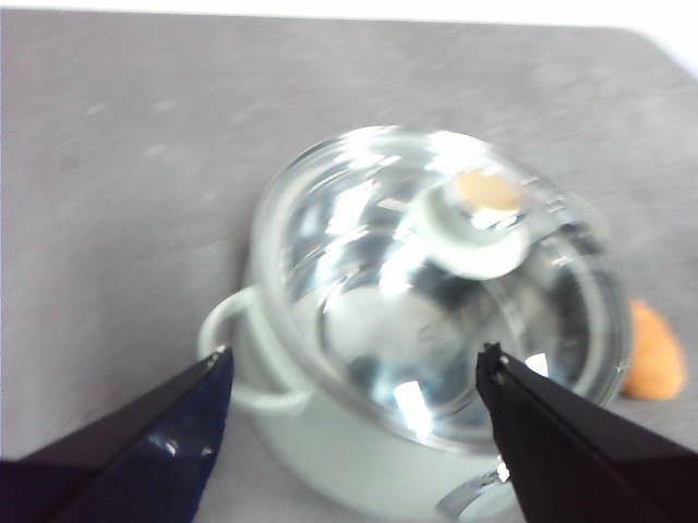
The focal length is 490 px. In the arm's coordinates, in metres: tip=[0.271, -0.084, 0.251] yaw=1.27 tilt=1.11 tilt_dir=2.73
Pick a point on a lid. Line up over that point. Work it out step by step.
Lid: pixel (436, 295)
Spot straight below the gripper: below the image
Gap right in the image: about 0.120 m
Gap up in the image: about 0.210 m
Image right, in the arm's axes = (cos(yaw), sin(yaw)) = (cos(1.27), sin(1.27)) = (0.296, 0.955)
Image up, in the arm's axes = (-sin(yaw), cos(yaw)) = (-0.955, 0.296)
Move = gap right * image right + gap up * image up = 0.120 * (0.296, 0.955) + 0.210 * (-0.955, 0.296) = (-0.165, 0.177) m
New position = tip + move = (0.271, -0.084) + (-0.165, 0.177) = (0.106, 0.093) m
Length of the move = sqrt((-0.165)^2 + 0.177^2) = 0.242 m
Lined up already (within 0.02 m)? 0.242 >= 0.02, so no
